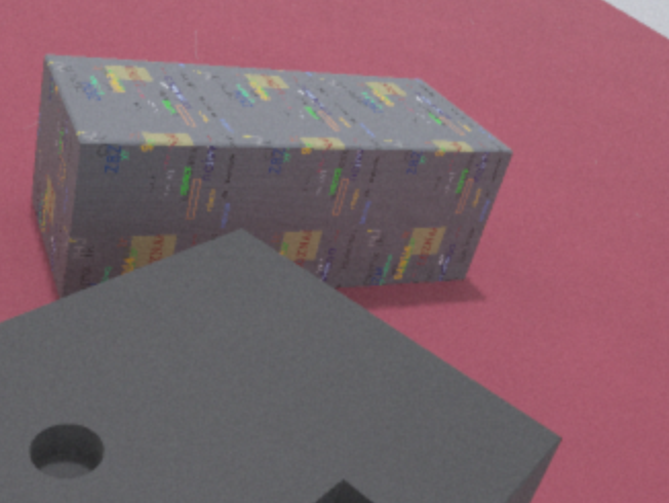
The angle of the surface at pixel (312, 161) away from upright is 0 degrees.
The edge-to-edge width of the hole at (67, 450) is 1.4 cm.
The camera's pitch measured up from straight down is 60 degrees.
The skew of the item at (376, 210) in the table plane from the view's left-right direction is 26 degrees.
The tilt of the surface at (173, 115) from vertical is 90 degrees.
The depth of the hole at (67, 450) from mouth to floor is 0.9 cm.
